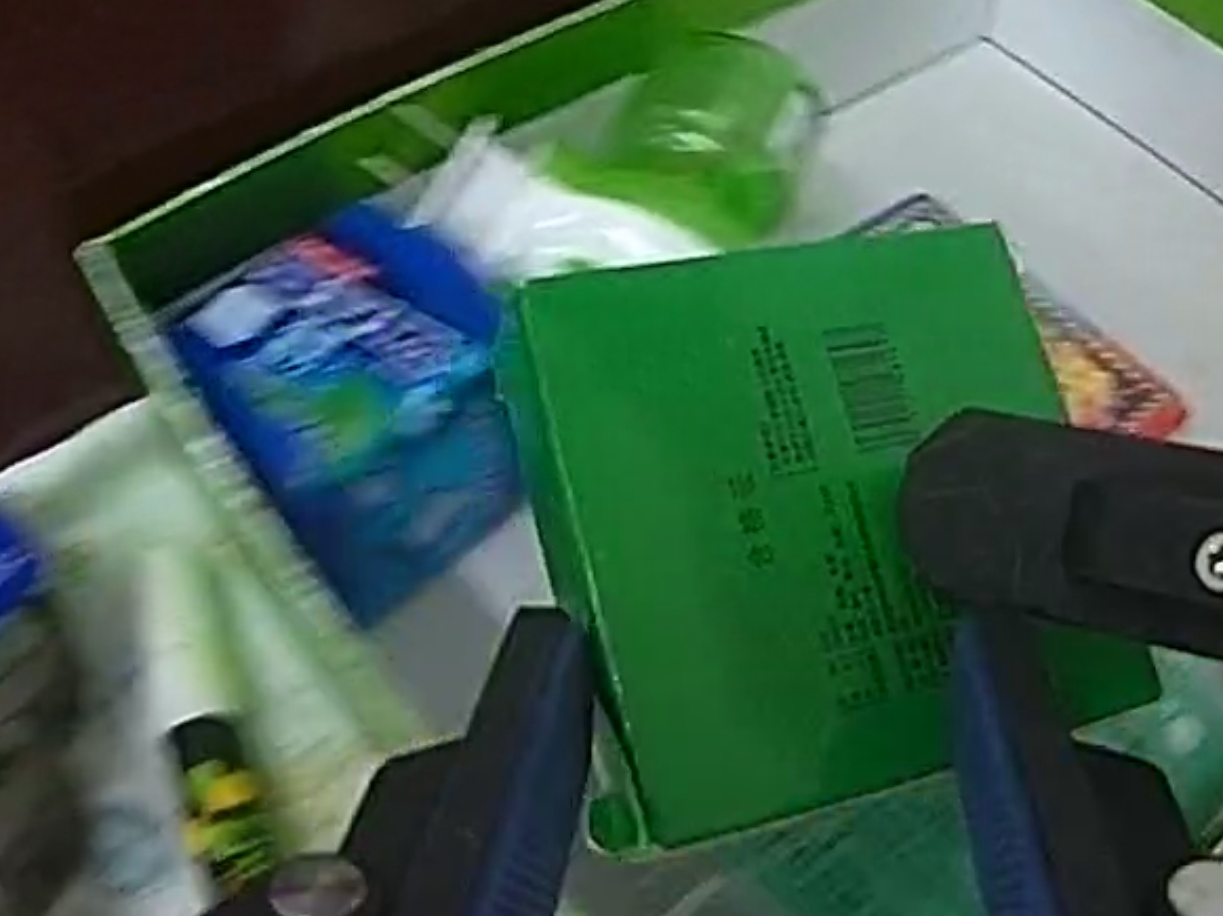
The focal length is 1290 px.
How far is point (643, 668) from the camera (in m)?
0.109
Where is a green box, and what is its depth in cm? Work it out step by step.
Location: (712, 422)
Edges: (751, 251), (860, 798)
Span in the image = √((860 − 751)² + (798 − 251)²) = 558 px
Physical span ≈ 5.5 cm
Depth = focal length × physical span / span in the image = 1290 × 5.5 / 558 = 12.7 cm
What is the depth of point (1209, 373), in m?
0.321
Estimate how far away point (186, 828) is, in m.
0.202
